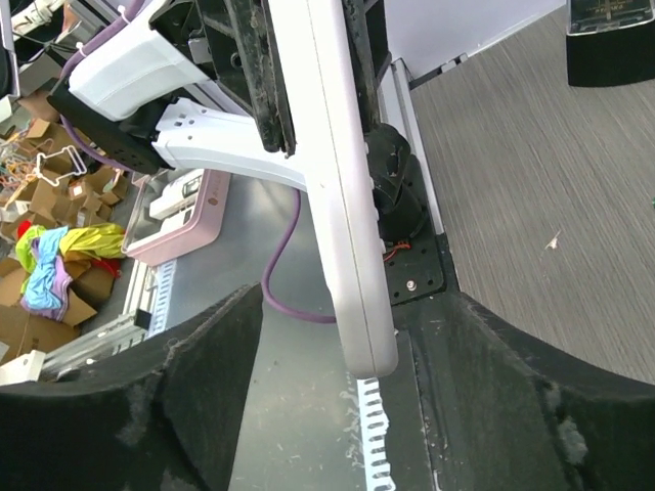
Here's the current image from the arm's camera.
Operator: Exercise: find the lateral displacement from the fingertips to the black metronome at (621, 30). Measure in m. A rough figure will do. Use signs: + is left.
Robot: -0.25
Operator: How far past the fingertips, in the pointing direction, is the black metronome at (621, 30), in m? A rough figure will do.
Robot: 0.35
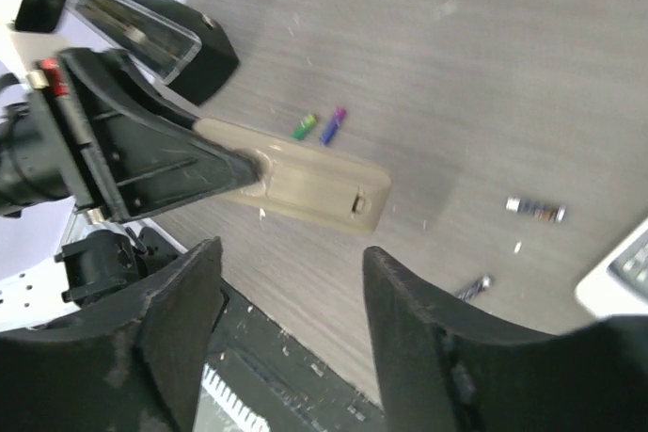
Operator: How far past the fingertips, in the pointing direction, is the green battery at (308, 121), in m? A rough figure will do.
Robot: 0.29
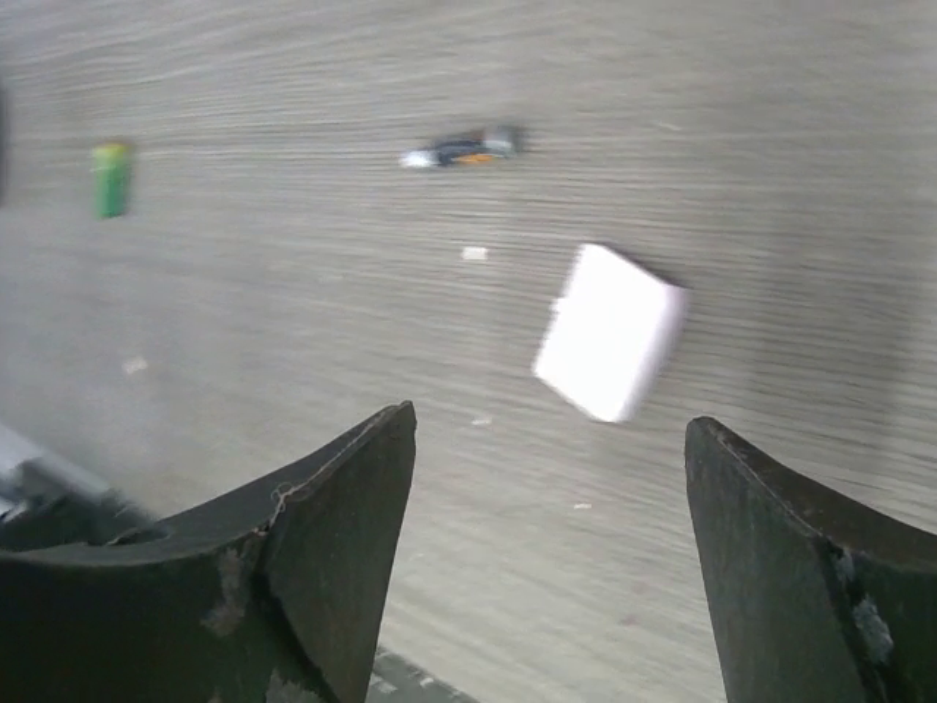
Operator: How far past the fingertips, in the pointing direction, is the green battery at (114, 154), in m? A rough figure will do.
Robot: 0.21
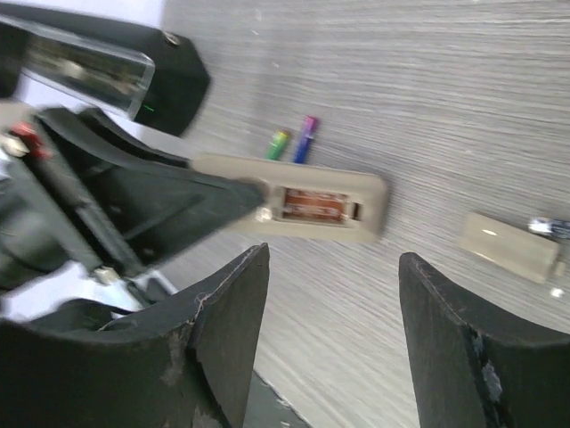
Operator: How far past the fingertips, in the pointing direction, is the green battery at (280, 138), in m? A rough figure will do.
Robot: 0.20
